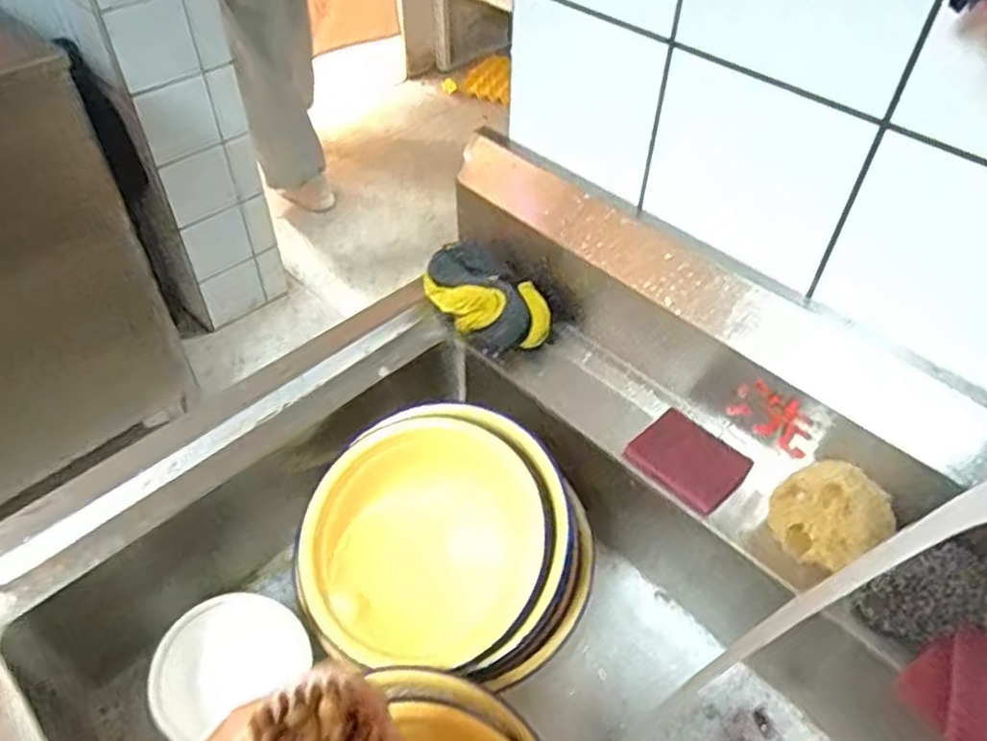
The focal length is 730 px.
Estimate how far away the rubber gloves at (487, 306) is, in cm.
66.5
